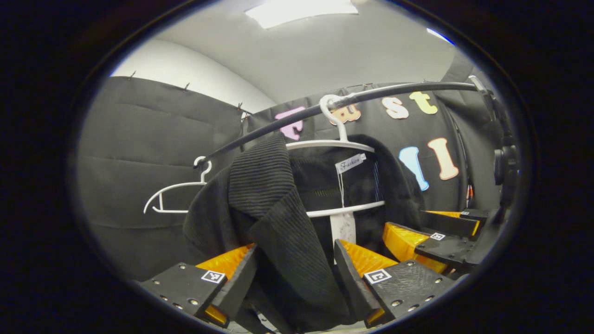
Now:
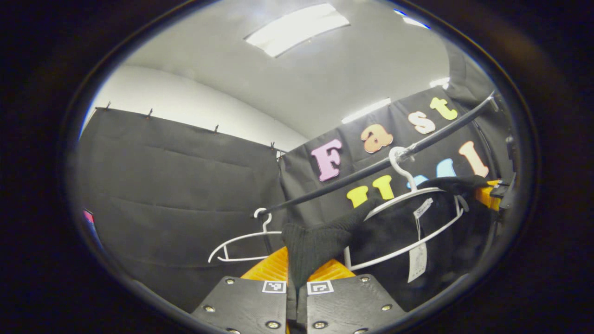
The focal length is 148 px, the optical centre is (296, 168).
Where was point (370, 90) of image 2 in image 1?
[355, 72]
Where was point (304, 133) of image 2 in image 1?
[278, 101]
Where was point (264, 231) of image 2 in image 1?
[201, 181]
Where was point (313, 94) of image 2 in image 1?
[296, 64]
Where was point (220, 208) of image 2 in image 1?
[174, 162]
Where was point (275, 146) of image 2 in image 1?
[242, 107]
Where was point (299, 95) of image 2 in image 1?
[280, 63]
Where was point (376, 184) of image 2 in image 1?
hidden
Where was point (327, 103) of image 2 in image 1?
[308, 75]
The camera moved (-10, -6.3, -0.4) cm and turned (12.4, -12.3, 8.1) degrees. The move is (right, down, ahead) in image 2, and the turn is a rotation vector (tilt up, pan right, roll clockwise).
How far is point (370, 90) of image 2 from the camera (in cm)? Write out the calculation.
In image 1: (355, 72)
Lens distortion: too large to triangulate
Depth by eye ≈ 211.5 cm
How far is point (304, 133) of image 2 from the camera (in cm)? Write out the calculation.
In image 1: (278, 101)
Lens distortion: too large to triangulate
Depth by eye ≈ 332.0 cm
